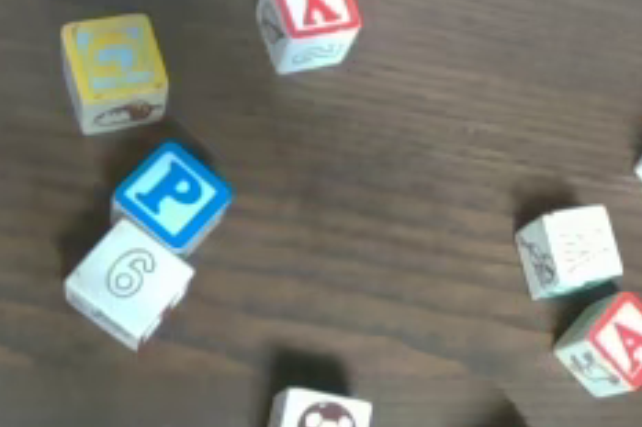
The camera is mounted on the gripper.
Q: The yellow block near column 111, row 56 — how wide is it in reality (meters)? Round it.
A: Roughly 0.03 meters
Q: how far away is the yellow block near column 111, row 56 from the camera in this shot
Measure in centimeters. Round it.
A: Roughly 31 centimeters
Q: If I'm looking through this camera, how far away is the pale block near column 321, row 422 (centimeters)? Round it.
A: Roughly 30 centimeters
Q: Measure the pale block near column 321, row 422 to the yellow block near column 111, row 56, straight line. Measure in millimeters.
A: Roughly 147 millimeters
